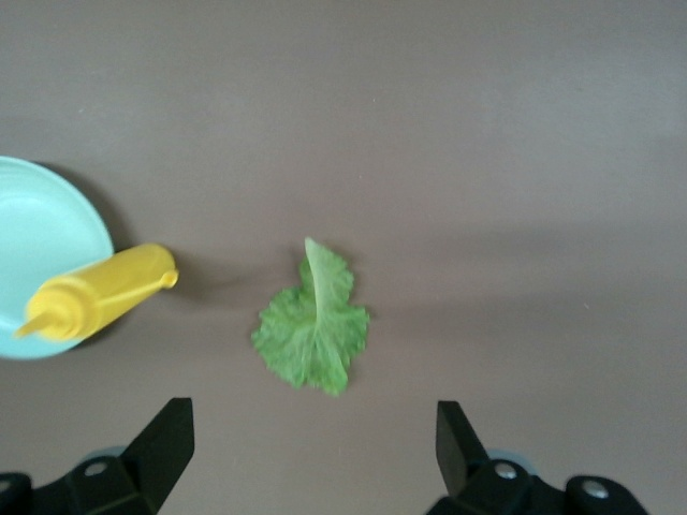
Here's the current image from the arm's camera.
Q: Please check if the yellow squeeze bottle @ (77, 303)'s width goes beyond 10 cm.
A: no
